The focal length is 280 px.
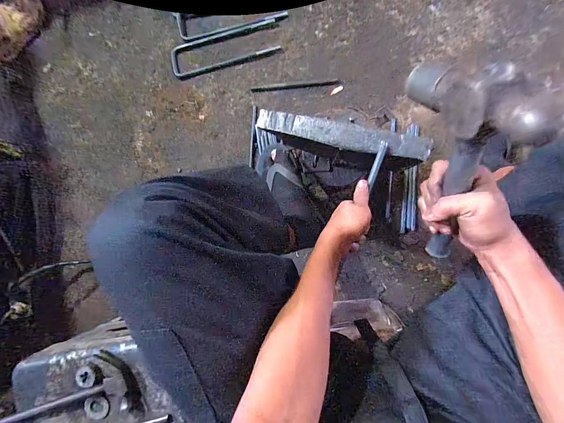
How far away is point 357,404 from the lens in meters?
0.327

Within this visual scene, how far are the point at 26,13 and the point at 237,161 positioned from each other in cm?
93.5

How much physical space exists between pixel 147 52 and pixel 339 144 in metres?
0.843

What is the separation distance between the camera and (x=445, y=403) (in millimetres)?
333

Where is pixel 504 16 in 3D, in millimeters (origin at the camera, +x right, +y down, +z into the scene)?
(667, -584, 830)

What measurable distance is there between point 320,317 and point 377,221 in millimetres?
557

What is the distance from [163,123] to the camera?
36.55 inches

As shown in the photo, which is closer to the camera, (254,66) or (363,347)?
(363,347)

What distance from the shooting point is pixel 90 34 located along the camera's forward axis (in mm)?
981

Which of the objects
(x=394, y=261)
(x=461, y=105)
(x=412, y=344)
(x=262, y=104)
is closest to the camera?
(x=461, y=105)

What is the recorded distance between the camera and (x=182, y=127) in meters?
0.918

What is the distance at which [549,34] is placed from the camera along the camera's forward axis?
82.8 cm

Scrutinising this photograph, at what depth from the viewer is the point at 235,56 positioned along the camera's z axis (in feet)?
2.982

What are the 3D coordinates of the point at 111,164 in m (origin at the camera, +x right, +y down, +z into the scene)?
(-0.568, -0.158, 0.925)

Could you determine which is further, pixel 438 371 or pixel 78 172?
pixel 78 172

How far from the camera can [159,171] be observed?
35.34 inches

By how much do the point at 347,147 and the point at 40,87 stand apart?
109.7 cm

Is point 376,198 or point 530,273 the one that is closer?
point 530,273

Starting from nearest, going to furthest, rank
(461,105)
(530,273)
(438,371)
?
(461,105), (530,273), (438,371)

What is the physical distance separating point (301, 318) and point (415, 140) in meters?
0.351

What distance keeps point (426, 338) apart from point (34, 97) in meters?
1.324

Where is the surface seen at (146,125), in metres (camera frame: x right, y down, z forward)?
(-0.450, -0.287, 0.925)

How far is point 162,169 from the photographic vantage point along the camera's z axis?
2.956 ft
